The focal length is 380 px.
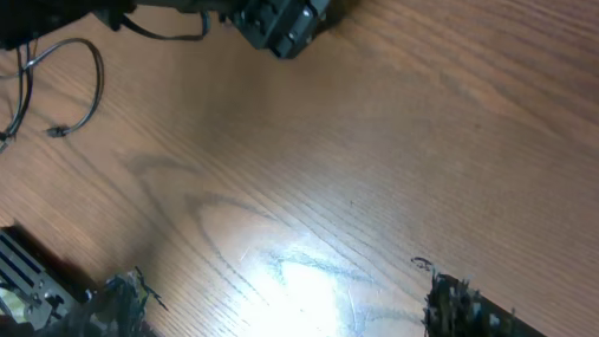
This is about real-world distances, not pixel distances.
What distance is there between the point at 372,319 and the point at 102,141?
0.375 m

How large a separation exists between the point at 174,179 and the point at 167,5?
229 millimetres

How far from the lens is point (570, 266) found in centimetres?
31.5

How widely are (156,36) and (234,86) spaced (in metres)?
0.125

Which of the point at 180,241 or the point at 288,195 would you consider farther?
the point at 180,241

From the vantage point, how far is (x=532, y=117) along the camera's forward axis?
1.078 feet

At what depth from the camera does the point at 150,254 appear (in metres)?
0.434

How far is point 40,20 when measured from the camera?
0.166 metres

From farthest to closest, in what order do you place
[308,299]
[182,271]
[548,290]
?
[182,271] > [308,299] > [548,290]

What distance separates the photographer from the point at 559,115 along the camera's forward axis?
1.060 feet

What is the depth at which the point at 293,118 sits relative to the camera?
1.281 ft

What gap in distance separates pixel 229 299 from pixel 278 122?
7.63 inches

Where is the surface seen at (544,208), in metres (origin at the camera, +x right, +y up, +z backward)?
(0.198, -0.033, -0.323)

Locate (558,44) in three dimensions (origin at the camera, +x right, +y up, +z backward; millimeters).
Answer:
(211, 101, -326)

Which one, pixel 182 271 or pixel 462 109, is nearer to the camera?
pixel 462 109

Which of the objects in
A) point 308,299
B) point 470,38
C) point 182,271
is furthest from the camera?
point 182,271

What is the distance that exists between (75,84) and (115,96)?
0.236 ft

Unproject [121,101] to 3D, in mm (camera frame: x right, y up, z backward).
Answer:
(-220, 83, -458)

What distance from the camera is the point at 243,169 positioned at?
15.90 inches

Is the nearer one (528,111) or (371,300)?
(528,111)

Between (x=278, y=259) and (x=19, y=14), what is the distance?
297 millimetres

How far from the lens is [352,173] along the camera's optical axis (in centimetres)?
37.0

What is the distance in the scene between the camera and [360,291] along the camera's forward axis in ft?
1.187
